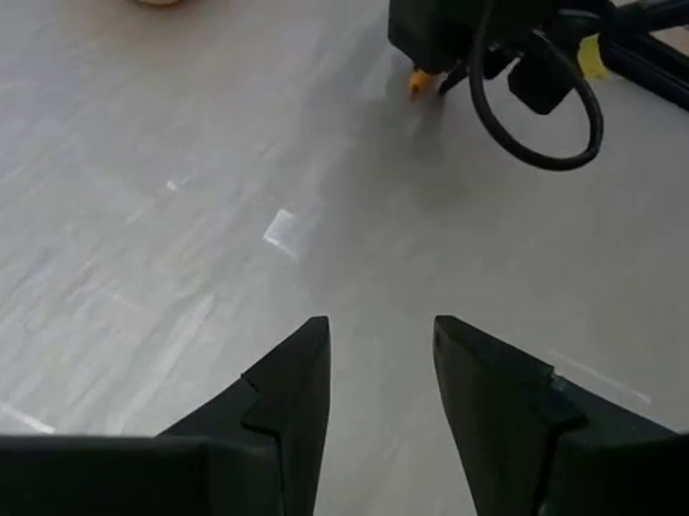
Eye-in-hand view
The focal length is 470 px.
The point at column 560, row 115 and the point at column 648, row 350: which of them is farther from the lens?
the point at column 560, row 115
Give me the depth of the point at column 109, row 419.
9.0 inches
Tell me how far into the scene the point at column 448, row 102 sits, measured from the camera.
16.0 inches
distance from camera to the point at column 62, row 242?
10.2 inches
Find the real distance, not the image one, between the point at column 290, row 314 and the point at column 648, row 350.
10.4 inches
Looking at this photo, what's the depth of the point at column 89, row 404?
9.0 inches
